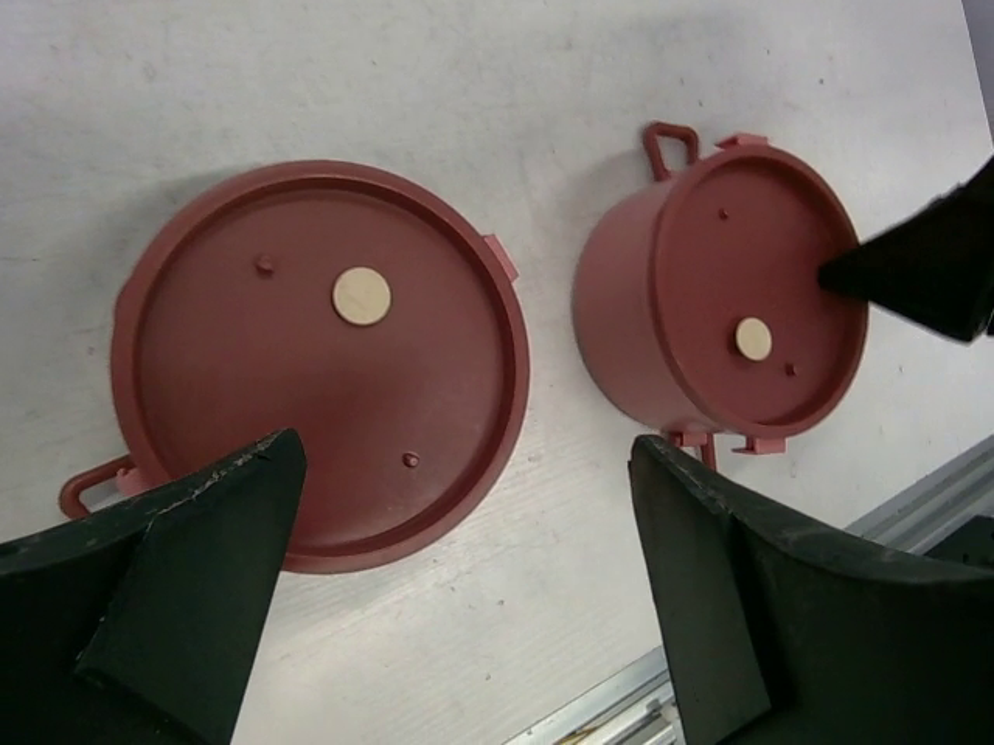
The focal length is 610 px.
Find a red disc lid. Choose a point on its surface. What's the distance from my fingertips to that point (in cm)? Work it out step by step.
Where the fingertips would meet: at (463, 447), depth ≈ 14.9 cm
Red disc lid: at (319, 298), depth ≈ 21.9 cm
Ahead = object depth - fingertip depth = 21.9 - 14.9 = 7.0 cm
Right of the fingertips ≈ -5.4 cm
Down from the fingertips ≈ -4.5 cm
Total distance = √(ahead² + right² + down²) = √(7.0² + (-5.4)² + (-4.5)²) = 9.9 cm
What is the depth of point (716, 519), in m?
0.092
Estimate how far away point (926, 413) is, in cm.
45.5
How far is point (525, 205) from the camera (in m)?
0.323
